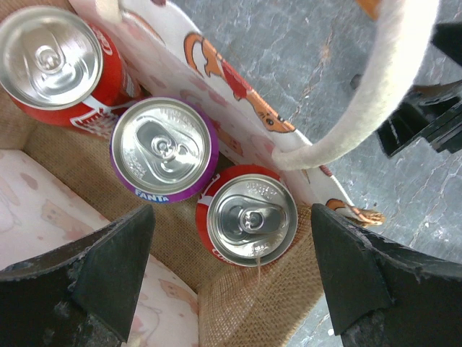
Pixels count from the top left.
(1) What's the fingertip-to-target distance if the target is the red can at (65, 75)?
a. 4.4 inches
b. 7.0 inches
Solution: a
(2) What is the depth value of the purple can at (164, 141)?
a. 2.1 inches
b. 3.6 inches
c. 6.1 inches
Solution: c
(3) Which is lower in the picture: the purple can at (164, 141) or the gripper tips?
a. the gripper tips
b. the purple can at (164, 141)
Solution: a
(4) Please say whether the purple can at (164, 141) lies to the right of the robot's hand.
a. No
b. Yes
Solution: a
